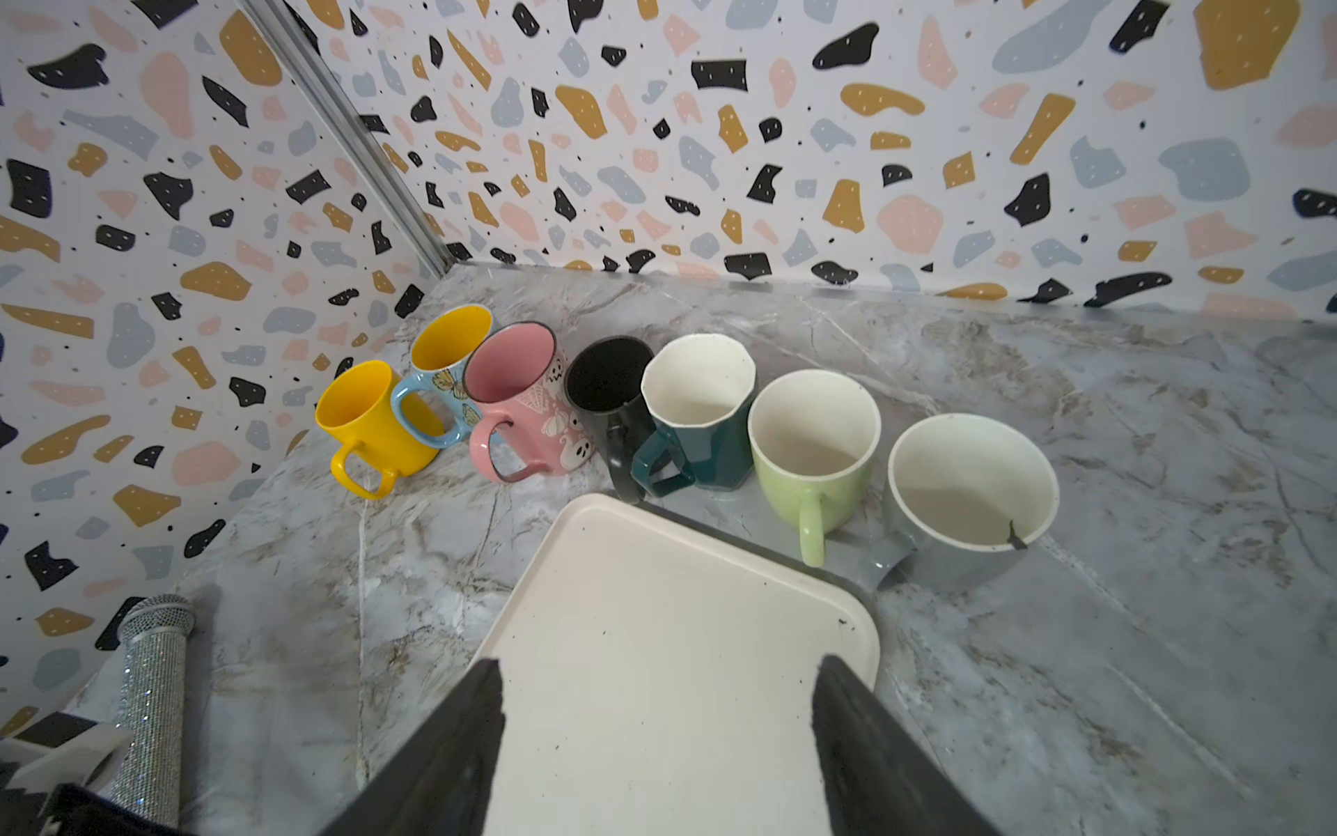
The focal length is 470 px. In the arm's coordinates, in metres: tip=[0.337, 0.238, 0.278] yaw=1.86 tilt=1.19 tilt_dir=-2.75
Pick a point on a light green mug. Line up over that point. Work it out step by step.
Light green mug: pixel (815, 422)
Where the gripper would land: (765, 790)
Error right in the picture ≈ 0.074 m
Error up in the picture ≈ 0.197 m
Picture right, in the arm's axes = (cos(yaw), sin(yaw)) = (cos(1.86), sin(1.86)) = (-0.285, 0.958)
Picture up, in the arm's axes = (-sin(yaw), cos(yaw)) = (-0.958, -0.285)
Move = error right · picture right + error up · picture up = 0.074 · (-0.285, 0.958) + 0.197 · (-0.958, -0.285) = (-0.210, 0.015) m
Goal = tip + move = (0.337, 0.238) + (-0.210, 0.015) = (0.127, 0.253) m
Length of the move = √((-0.210)² + 0.015²) = 0.211 m
Lined up before moving (within 0.02 m)? 0.211 ≥ 0.02, so no
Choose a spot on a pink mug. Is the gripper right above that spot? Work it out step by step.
Pink mug: pixel (517, 367)
Where the gripper would land: (765, 790)
Error right in the picture ≈ -0.176 m
Error up in the picture ≈ 0.300 m
Picture right, in the arm's axes = (cos(yaw), sin(yaw)) = (cos(1.86), sin(1.86)) = (-0.285, 0.958)
Picture up, in the arm's axes = (-sin(yaw), cos(yaw)) = (-0.958, -0.285)
Move = error right · picture right + error up · picture up = -0.176 · (-0.285, 0.958) + 0.300 · (-0.958, -0.285) = (-0.237, -0.254) m
Goal = tip + move = (0.337, 0.238) + (-0.237, -0.254) = (0.100, -0.016) m
Length of the move = √((-0.237)² + (-0.254)²) = 0.347 m
Lined up (within 0.02 m)? 0.347 ≥ 0.02, so no
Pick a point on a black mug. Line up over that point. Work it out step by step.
Black mug: pixel (606, 370)
Where the gripper would land: (765, 790)
Error right in the picture ≈ -0.091 m
Error up in the picture ≈ 0.286 m
Picture right, in the arm's axes = (cos(yaw), sin(yaw)) = (cos(1.86), sin(1.86)) = (-0.285, 0.958)
Picture up, in the arm's axes = (-sin(yaw), cos(yaw)) = (-0.958, -0.285)
Move = error right · picture right + error up · picture up = -0.091 · (-0.285, 0.958) + 0.286 · (-0.958, -0.285) = (-0.248, -0.169) m
Goal = tip + move = (0.337, 0.238) + (-0.248, -0.169) = (0.089, 0.069) m
Length of the move = √((-0.248)² + (-0.169)²) = 0.300 m
Lined up before moving (within 0.02 m)? 0.300 ≥ 0.02, so no
